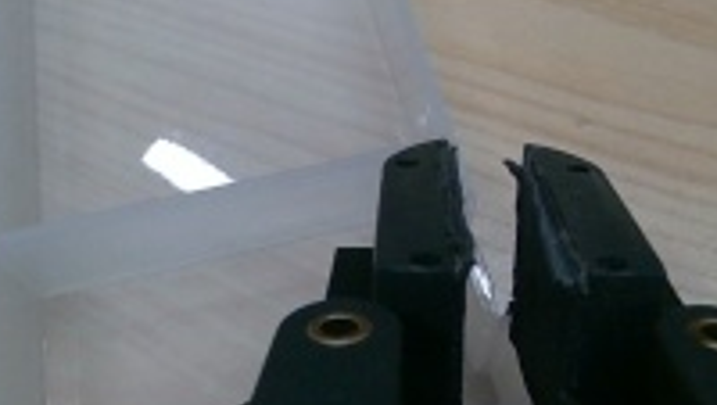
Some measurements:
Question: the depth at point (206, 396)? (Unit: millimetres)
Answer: ~105 millimetres

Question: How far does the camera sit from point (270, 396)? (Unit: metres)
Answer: ~0.07 metres

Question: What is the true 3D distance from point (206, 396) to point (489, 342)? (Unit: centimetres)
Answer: ~4 centimetres

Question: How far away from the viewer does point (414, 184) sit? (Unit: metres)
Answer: ~0.09 metres

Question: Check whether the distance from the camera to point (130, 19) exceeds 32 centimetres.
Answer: nope

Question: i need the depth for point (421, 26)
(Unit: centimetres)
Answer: ~16 centimetres

